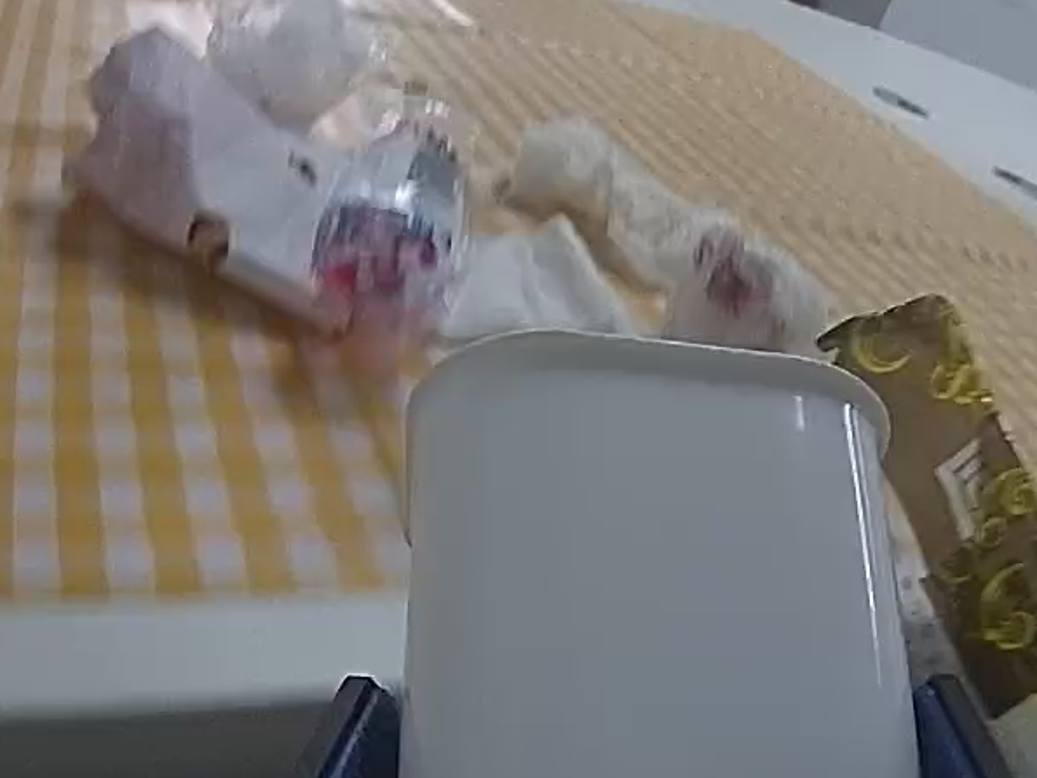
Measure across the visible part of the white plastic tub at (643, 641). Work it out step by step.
Actual size ≈ 5.2 cm
Edges: (405, 645), (905, 645)
Size in pixels = 905 − 405 = 500 px
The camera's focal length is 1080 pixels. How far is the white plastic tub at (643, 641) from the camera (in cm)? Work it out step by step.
Depth = focal length × actual size / size in pixels = 1080 × 5.2 / 500 = 11.2 cm
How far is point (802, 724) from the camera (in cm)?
10.3
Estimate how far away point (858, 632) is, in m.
0.11
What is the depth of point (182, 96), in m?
0.32
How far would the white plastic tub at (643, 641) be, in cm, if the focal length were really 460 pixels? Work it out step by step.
Depth = focal length × actual size / size in pixels = 460 × 5.2 / 500 = 4.8 cm
